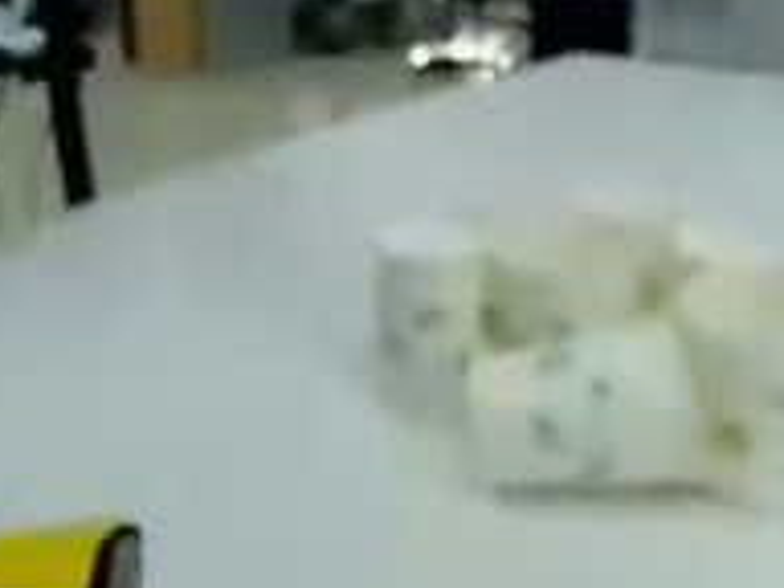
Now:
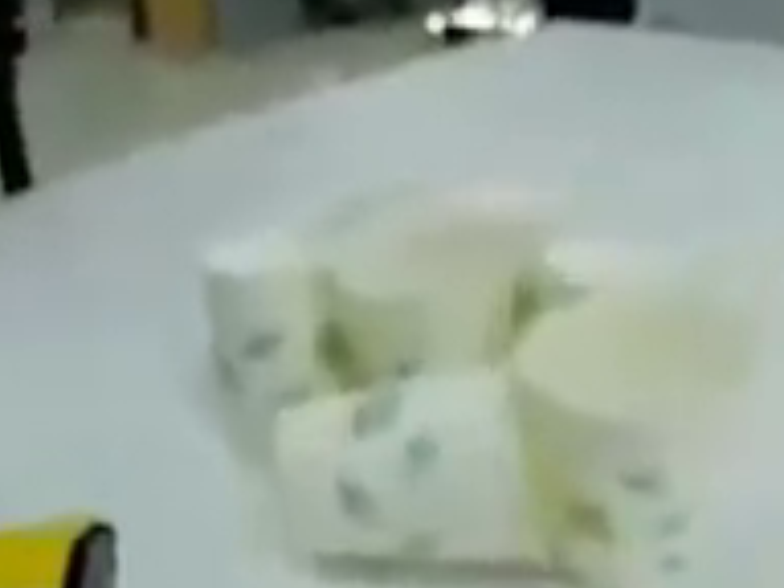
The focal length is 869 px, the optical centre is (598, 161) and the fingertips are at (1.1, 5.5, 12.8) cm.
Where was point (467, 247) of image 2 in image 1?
[603, 234]
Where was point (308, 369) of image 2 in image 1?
[471, 336]
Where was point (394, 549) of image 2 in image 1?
[572, 473]
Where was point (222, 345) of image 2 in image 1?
[388, 319]
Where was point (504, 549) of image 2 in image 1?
[664, 468]
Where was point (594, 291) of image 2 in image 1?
[714, 264]
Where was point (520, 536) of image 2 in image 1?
[679, 456]
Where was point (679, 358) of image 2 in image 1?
out of view
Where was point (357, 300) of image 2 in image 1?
[513, 277]
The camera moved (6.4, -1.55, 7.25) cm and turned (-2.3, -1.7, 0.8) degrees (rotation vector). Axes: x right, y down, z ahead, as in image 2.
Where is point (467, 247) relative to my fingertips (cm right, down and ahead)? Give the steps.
Same point in image 1: (603, 234)
Lens distortion: small
Without the rotation = (603, 234) rotated by (2.3, 1.7, -0.8) degrees = (630, 199)
Disparity in x = 630 - 467 = 163 px
Pixels from centre = 630 - 598 = 32 px
Depth = (focal length * move right - pixels from centre * move ahead) / disparity = (869 * 6.4 - 32 * 7.25) / 163 = (5561.6 - 232) / 163 = 5329.6 / 163 = 32.7 cm
Right of the camera = (x - centre x) * depth / focal length = (467 - 598) * 32.7 / 869 = -4.9 cm
Down from the camera = (y - centre y) * depth / focal length = (247 - 161) * 32.7 / 869 = 3.2 cm
From the fingertips = (right, down, depth) - fingertips = (-4.9, 3.2, 32.7) - (1.1, 5.5, 12.8) = (-6.0, -2.3, 19.9) cm
Between the fingers? no
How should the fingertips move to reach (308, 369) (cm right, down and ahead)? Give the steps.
Same point in image 1: (471, 336)
Lens distortion: too large to triangulate
Depth by eye ~ 30.7 cm
Right of the camera ~ -10.9 cm
Down from the camera ~ 7.8 cm
From the fingertips = (right, down, depth) - fingertips = (-10.9, 7.8, 30.7) - (1.1, 5.5, 12.8) = (-12.0, 2.3, 17.9) cm
Between the fingers? no
